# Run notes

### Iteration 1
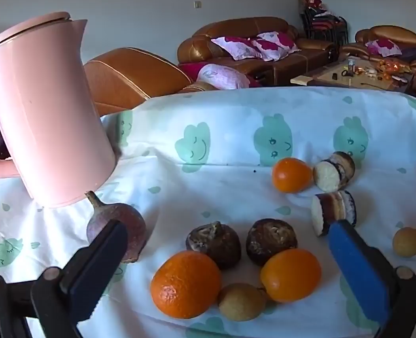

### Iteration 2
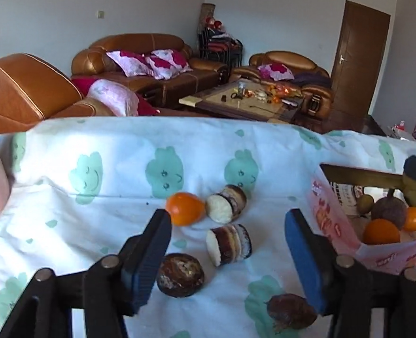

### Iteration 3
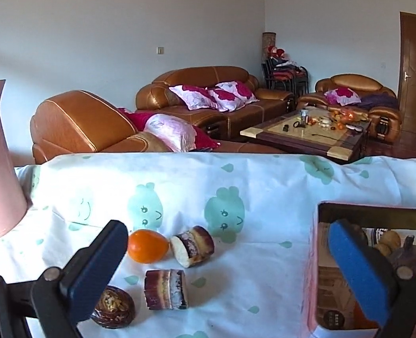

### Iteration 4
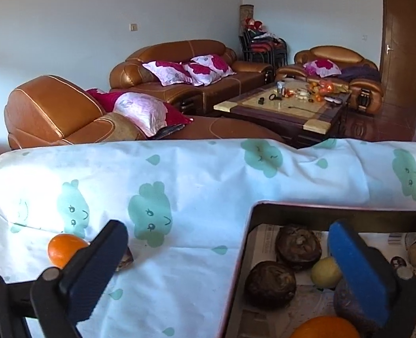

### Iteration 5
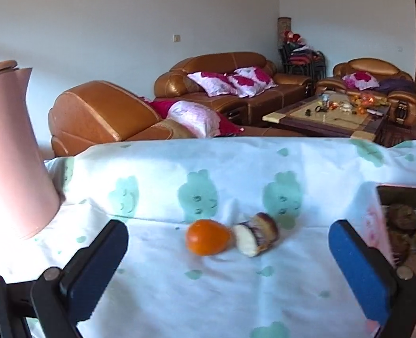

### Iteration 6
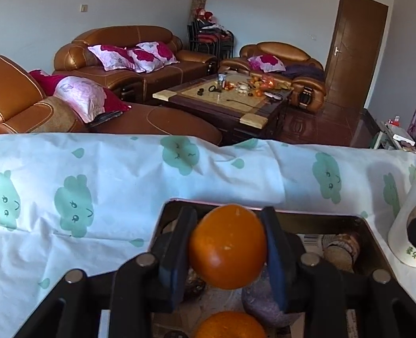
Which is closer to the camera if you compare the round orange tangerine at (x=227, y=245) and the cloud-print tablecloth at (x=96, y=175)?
round orange tangerine

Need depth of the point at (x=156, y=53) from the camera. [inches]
102.6

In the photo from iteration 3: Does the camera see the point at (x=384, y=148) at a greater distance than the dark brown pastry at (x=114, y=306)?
yes

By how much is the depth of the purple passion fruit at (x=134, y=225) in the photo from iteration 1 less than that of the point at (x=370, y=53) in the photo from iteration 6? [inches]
116.0

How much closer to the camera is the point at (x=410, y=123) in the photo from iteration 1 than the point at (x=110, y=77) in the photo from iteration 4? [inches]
83.2

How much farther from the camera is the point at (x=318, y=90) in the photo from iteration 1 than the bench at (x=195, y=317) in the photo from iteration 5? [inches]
4.3

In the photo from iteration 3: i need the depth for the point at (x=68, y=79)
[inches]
74.5

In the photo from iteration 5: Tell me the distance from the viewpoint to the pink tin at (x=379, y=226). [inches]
6.3

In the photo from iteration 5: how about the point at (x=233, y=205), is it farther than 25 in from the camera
no

